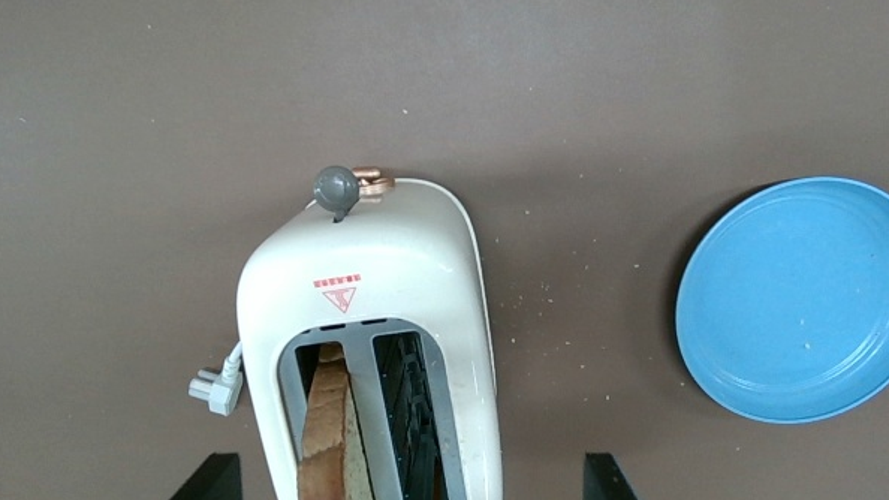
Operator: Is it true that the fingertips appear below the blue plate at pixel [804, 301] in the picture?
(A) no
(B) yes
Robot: (B)
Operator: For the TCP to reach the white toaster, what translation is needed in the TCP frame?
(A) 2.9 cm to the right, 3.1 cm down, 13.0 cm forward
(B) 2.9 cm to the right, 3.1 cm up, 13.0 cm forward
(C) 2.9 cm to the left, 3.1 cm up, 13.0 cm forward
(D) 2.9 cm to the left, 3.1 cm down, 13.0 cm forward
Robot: (C)
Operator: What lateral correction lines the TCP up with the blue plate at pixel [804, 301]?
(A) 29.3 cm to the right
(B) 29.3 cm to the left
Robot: (A)
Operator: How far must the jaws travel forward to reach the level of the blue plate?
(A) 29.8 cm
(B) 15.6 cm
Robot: (A)
